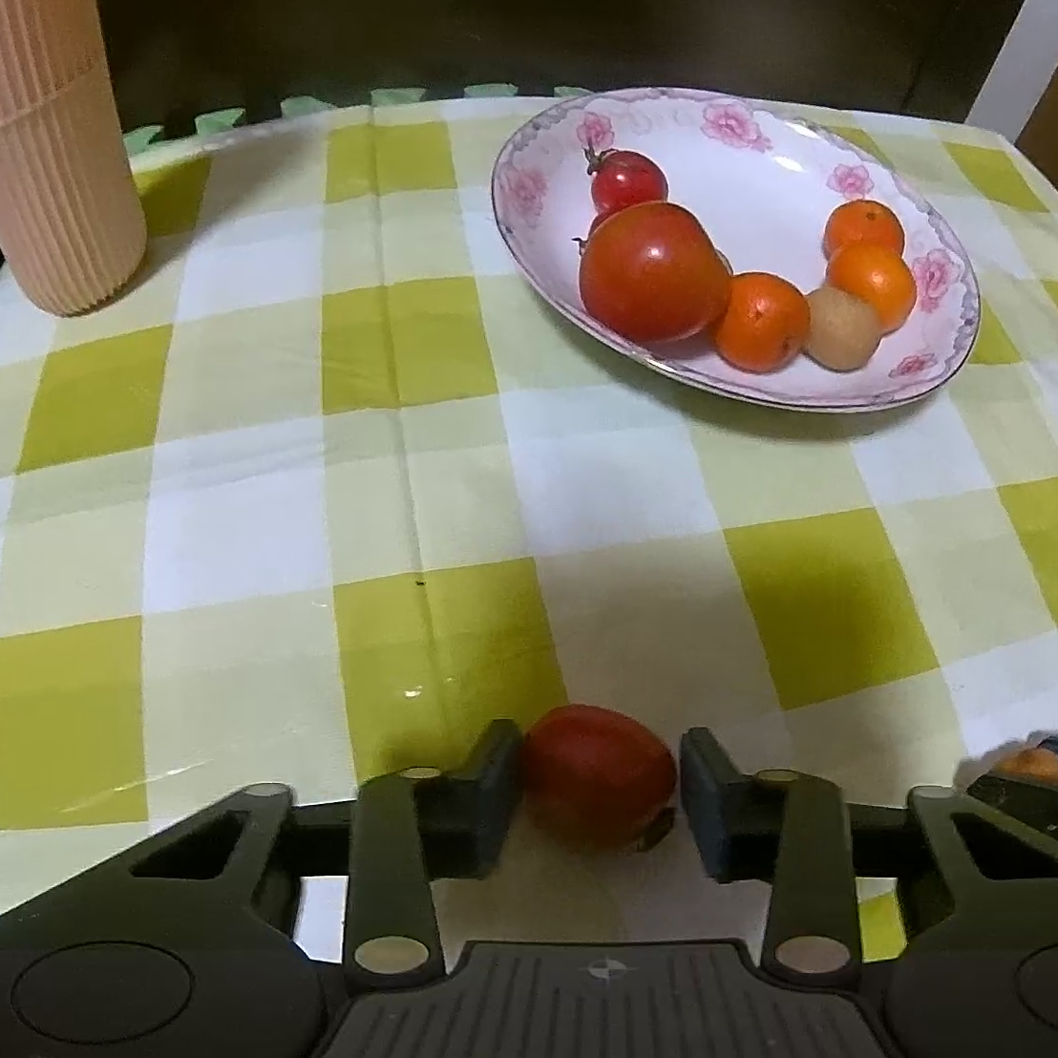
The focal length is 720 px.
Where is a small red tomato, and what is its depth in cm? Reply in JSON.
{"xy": [598, 783], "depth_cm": 14.0}
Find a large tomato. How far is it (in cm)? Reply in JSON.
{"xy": [654, 271], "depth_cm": 18.4}
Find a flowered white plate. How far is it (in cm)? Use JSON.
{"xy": [799, 155], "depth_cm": 26.9}
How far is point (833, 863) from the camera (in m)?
0.08
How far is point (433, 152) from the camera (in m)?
0.26
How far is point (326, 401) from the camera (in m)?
0.20
